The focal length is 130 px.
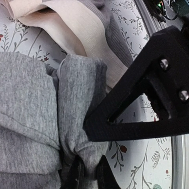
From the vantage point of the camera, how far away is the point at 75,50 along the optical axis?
0.117 m

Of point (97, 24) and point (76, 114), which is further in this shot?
point (97, 24)

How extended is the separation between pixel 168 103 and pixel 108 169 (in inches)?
2.15

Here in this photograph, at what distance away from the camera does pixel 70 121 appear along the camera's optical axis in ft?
0.273

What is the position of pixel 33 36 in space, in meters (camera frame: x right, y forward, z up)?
(-0.062, 0.119, 0.059)

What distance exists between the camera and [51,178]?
79 mm

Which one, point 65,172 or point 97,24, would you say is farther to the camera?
point 97,24

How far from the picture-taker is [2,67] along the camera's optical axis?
2.61 inches

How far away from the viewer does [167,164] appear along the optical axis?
0.548ft

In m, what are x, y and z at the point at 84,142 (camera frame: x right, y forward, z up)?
(-0.006, 0.083, -0.031)

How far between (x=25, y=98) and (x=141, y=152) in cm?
14.2

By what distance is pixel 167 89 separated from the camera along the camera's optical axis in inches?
2.92

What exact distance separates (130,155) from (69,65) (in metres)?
0.117

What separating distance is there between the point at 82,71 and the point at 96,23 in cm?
6.1

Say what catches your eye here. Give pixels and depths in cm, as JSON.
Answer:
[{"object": "taupe underwear", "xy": [79, 27], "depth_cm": 10.8}, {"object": "grey underwear", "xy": [16, 102], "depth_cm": 6.6}]

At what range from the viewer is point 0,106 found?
0.195ft

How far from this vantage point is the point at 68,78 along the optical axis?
0.088 meters

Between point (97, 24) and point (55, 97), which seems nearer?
point (55, 97)
